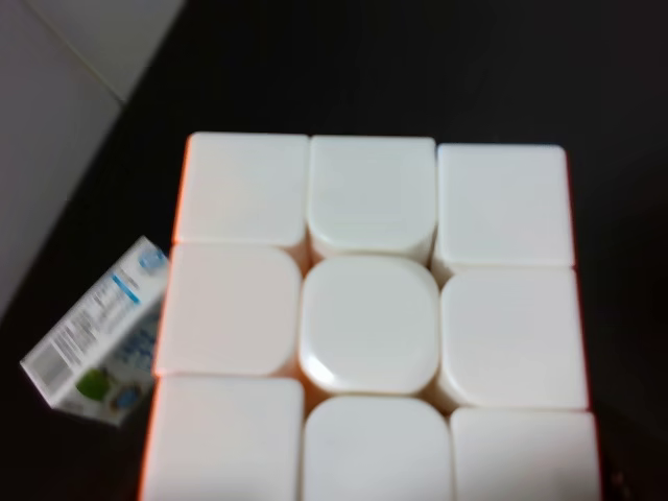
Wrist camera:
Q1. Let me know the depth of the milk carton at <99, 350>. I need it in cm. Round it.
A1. 36 centimetres

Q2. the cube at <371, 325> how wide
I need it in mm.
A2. 18 millimetres

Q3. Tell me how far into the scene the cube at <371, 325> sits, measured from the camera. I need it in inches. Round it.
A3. 3 inches

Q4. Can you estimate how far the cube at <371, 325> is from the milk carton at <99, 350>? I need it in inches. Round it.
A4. 12 inches

